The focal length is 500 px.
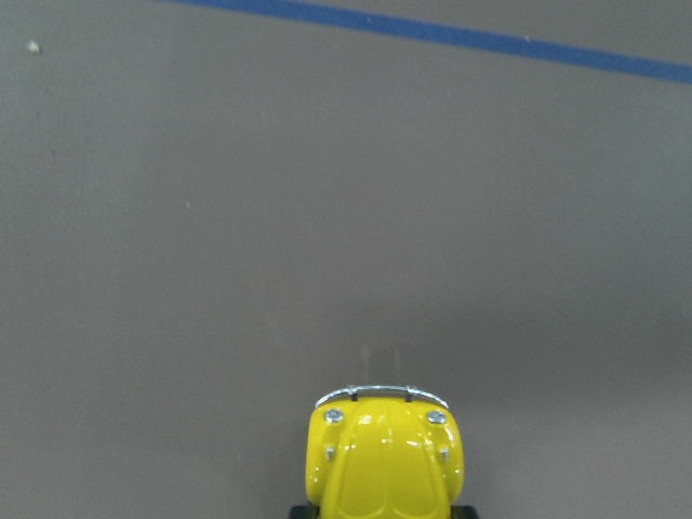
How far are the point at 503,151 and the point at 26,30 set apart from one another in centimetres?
20.4

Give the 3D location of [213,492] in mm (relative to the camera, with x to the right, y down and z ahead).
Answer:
(-46, 79, 172)

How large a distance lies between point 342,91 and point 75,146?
0.109 metres

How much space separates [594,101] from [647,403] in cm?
13.3

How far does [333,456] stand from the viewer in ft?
0.454

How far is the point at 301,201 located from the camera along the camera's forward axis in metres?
0.201

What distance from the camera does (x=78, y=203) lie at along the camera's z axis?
0.190 m

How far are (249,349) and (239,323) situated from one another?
10 millimetres

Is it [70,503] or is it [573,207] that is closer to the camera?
[70,503]

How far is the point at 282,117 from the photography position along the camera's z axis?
208 millimetres

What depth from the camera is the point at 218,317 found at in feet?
0.612

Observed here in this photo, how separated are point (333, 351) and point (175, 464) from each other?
6.7 cm

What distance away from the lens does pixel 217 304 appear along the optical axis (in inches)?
7.38

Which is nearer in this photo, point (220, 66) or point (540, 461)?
point (540, 461)

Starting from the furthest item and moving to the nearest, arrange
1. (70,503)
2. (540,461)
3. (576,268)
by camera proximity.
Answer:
(576,268) > (540,461) > (70,503)

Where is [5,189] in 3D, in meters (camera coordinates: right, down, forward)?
(-0.128, -0.027, 0.187)

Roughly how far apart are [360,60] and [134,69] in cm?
9.4

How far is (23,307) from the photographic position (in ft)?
0.586

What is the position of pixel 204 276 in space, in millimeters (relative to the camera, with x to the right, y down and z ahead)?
(-53, 6, 189)

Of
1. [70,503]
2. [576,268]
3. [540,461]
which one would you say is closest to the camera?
[70,503]

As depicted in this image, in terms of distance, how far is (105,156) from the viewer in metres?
0.195

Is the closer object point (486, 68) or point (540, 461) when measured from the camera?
point (540, 461)

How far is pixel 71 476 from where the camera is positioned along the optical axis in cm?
16.8
